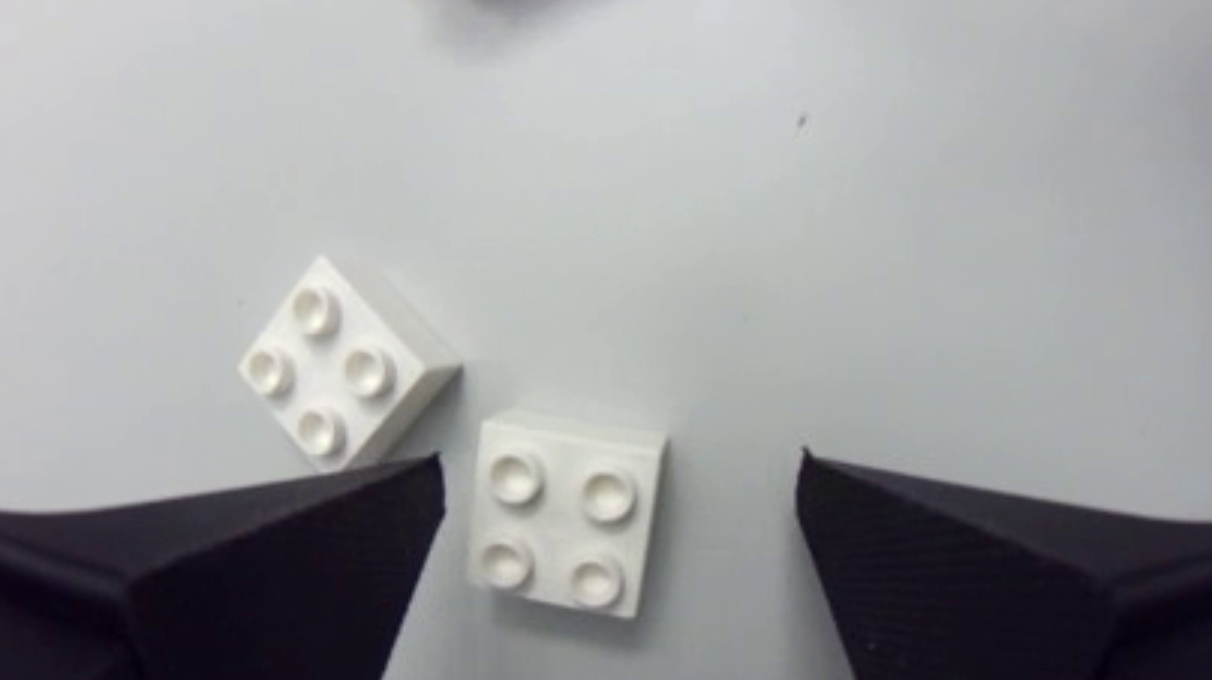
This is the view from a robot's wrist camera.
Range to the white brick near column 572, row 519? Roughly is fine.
It's 11 cm away.
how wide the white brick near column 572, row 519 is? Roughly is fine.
Probably around 3 cm.
